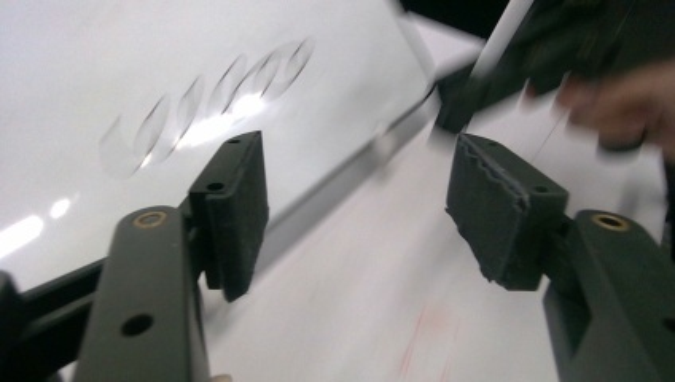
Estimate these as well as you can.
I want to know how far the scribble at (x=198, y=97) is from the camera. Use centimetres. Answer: 20.3 cm
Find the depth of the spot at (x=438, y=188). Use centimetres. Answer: 28.7 cm
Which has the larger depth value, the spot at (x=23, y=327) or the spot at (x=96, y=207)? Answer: the spot at (x=96, y=207)
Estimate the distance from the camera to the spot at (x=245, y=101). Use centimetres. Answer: 21.9 cm
